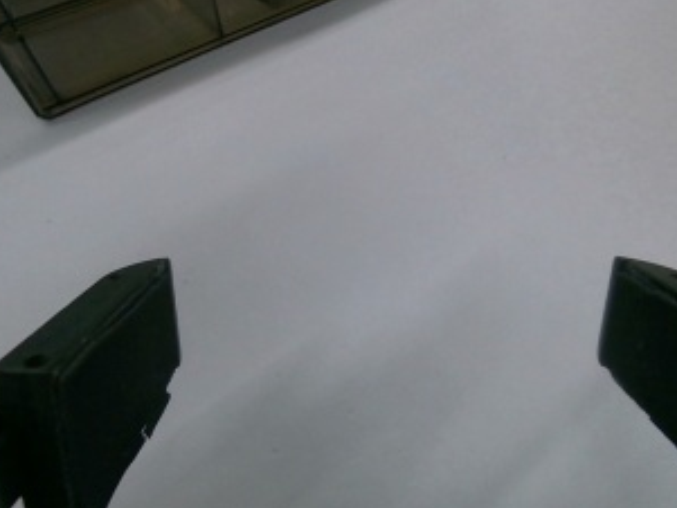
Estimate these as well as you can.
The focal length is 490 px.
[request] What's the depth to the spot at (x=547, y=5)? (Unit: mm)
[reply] Along the camera's viewing axis, the spot at (x=547, y=5) is 233 millimetres out.
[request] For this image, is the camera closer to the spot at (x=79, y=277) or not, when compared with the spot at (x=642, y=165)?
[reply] yes
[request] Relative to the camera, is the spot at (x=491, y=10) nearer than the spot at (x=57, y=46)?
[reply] no
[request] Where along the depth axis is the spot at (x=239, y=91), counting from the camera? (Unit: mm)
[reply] Relative to the camera, the spot at (x=239, y=91) sits at a depth of 199 millimetres.
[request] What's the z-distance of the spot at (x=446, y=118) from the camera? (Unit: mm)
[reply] Judging by eye, the spot at (x=446, y=118) is 190 millimetres from the camera.
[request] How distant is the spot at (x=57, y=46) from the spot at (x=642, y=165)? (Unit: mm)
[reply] A string stretched from the spot at (x=642, y=165) to the spot at (x=57, y=46) would measure 215 millimetres.
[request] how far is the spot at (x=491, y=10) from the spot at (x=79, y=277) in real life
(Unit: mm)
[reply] In the real scene, the spot at (x=79, y=277) and the spot at (x=491, y=10) are separated by 214 millimetres, point to point.
